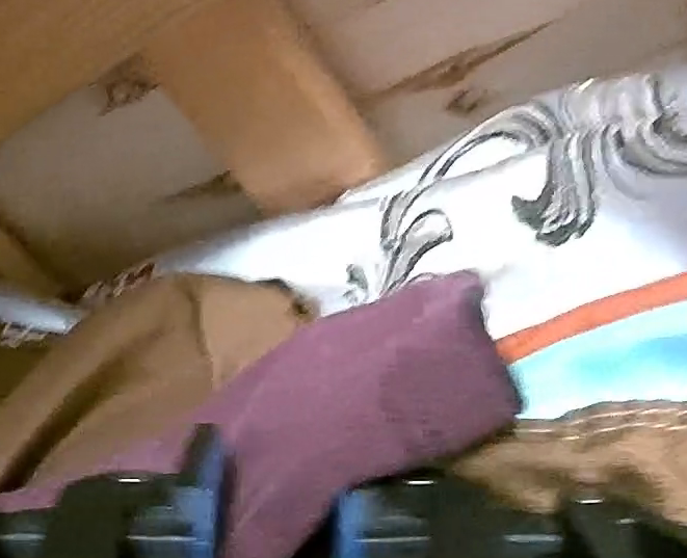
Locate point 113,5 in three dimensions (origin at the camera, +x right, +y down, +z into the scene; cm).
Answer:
(-6.9, -8.4, 21.9)

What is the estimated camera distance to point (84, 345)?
20.0cm

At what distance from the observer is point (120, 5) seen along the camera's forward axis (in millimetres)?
219

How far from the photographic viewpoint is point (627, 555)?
75 mm

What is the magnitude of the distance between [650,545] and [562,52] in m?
0.16

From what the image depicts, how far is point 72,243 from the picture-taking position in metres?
0.30

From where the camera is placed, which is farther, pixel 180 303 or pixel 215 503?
pixel 180 303

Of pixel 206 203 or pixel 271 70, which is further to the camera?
pixel 206 203

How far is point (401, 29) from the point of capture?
21.0 centimetres

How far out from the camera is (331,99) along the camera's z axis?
227 millimetres

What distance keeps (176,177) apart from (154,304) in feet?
0.25

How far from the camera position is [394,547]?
9.4 centimetres

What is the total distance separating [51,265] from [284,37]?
0.16 m

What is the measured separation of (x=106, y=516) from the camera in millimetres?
84

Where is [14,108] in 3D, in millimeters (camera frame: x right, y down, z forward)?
(-117, -61, 255)

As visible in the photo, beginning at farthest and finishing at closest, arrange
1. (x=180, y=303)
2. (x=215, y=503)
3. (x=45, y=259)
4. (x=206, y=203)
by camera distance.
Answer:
(x=45, y=259)
(x=206, y=203)
(x=180, y=303)
(x=215, y=503)

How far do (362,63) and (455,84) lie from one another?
28 mm

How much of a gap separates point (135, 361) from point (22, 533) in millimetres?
113

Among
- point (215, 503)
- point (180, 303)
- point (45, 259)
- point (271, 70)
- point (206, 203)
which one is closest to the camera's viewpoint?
point (215, 503)

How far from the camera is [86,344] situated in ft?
0.66

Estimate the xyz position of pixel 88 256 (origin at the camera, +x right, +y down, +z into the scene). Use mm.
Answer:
(-104, -9, 307)

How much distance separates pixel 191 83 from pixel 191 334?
0.09 metres

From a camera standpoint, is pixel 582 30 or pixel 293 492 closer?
pixel 293 492
